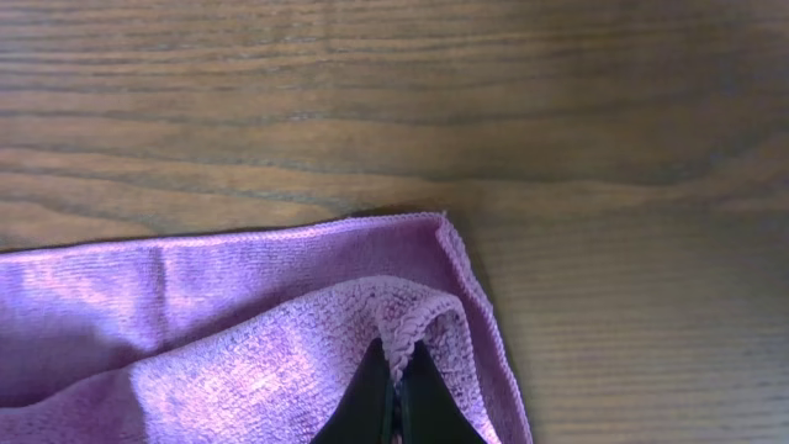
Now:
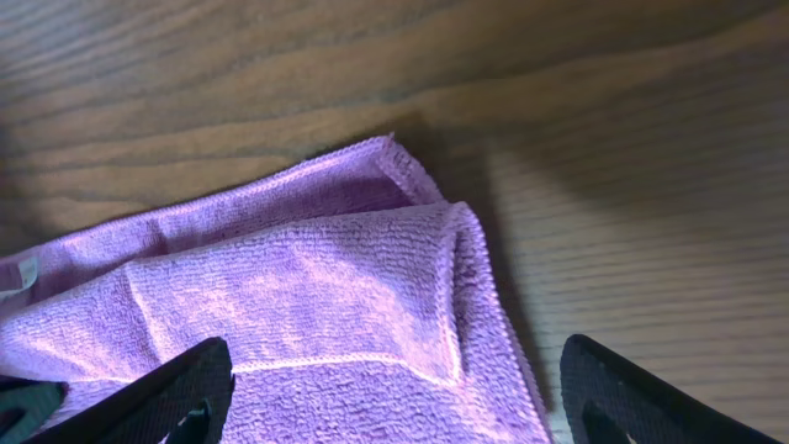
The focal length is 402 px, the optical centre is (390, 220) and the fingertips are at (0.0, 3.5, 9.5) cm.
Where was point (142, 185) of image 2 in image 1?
[152, 208]
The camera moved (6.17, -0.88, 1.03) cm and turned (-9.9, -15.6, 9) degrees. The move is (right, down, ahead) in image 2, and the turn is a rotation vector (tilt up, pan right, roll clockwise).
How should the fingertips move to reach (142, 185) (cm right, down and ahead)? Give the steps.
In image 1: (152, 208)
Lens distortion: small
Corrected for the turn = (152, 208) rotated by (9.9, 15.6, -9) degrees = (276, 169)
Disparity in x = 276 - 142 = 134 px
Pixels from centre = 276 - 390 = -114 px
Depth = (focal length * move right - pixels from centre * move ahead) / disparity = (402 * 6.17 - (-114) * 1.03) / 134 = (2480.34 - (-117.42)) / 134 = 2597.76 / 134 = 19.4 cm
Right of the camera = (x - centre x) * depth / focal length = (142 - 390) * 19.4 / 402 = -12.0 cm
Down from the camera = (y - centre y) * depth / focal length = (185 - 220) * 19.4 / 402 = -1.7 cm
Offset = (right, down, depth) - fingertips = (-12.0, -1.7, 19.4) - (0.0, 3.5, 9.5) = (-12.0, -5.2, 9.9) cm
If I closed now, would that point be between the fingertips? no
